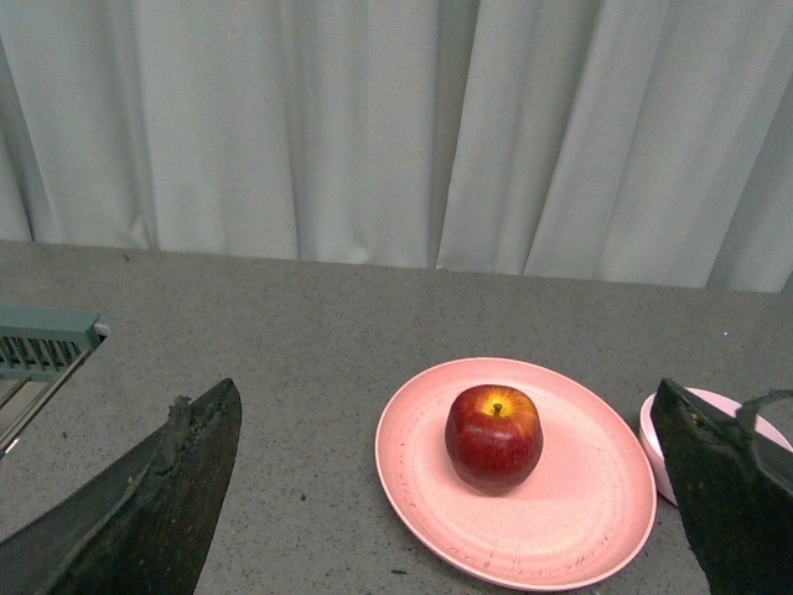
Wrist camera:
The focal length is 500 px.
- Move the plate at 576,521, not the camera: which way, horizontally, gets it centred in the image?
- Left
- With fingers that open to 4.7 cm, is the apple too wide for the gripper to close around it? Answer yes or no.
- Yes
